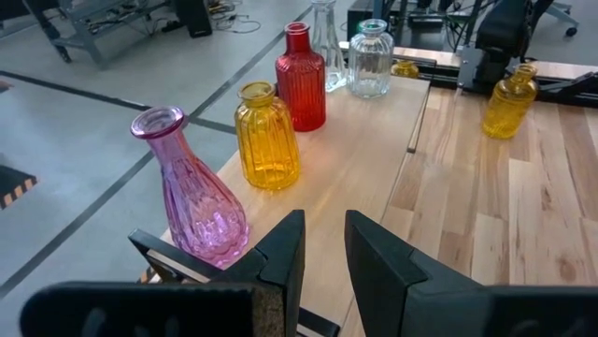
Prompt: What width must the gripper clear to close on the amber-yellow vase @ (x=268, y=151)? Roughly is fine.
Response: Approximately 6cm.

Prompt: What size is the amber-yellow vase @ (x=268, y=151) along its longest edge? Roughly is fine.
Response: Around 11cm long.

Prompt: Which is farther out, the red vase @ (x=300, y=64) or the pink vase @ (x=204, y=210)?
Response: The red vase sits farther back.

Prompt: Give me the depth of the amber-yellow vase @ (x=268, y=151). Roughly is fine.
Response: Looks like 30cm.

